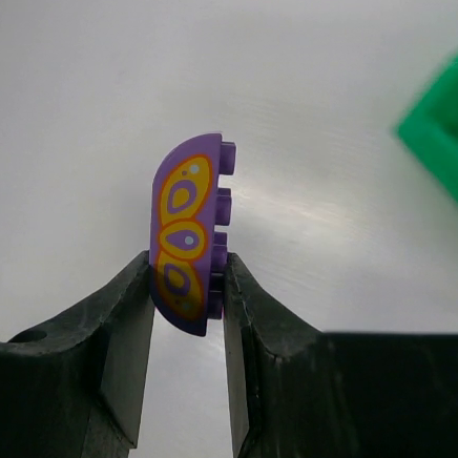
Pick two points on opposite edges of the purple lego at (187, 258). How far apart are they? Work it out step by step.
Physical size ≈ 5.9 cm
Opposite edges: (182, 329), (196, 137)
Size in the image = √((196 - 182)² + (329 - 137)²) = 193 px
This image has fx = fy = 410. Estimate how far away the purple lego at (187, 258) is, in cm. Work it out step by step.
Depth = focal length × physical size / size in the image = 410 × 5.9 / 193 = 12.5 cm
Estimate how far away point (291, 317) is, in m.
0.09
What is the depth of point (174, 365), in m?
0.38
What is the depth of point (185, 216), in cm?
12.2
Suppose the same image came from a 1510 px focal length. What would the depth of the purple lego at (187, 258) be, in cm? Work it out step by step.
Depth = focal length × physical size / size in the image = 1510 × 5.9 / 193 = 46.2 cm
